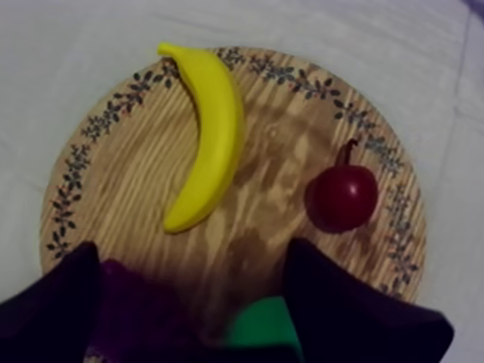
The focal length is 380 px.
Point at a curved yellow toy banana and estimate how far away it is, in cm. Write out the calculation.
Position in the image: (206, 75)
Endpoints: (199, 49), (205, 216)
Apparent size = √((205 − 199)² + (216 − 49)²) = 167 px
Physical size ≈ 13.7 cm
Distance = focal length × physical size ÷ apparent size = 380 × 13.7 ÷ 167 = 31.2 cm
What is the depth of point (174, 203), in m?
0.31
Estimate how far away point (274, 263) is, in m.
0.29
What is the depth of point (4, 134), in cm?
35.4
